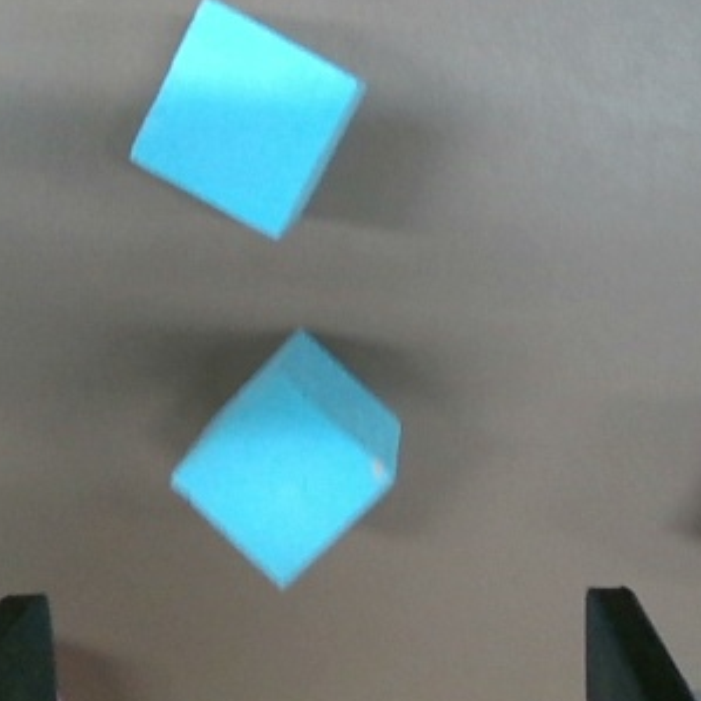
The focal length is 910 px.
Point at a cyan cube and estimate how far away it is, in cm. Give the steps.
Pixel: (294, 456)
Edges: (223, 535), (363, 387)
Size in pixels = sqrt((363 - 223)^2 + (535 - 387)^2) = 204 px
True size: about 7.9 cm
Distance = focal length * true size / size in pixels = 910 * 7.9 / 204 = 35.2 cm
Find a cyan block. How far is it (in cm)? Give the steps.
Pixel: (247, 120)
Edges: (168, 78), (327, 163)
Size in pixels = sqrt((327 - 168)^2 + (163 - 78)^2) = 180 px
True size: about 6.1 cm
Distance = focal length * true size / size in pixels = 910 * 6.1 / 180 = 30.8 cm
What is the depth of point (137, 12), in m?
0.363
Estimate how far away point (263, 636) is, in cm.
40.5
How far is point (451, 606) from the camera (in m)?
0.397
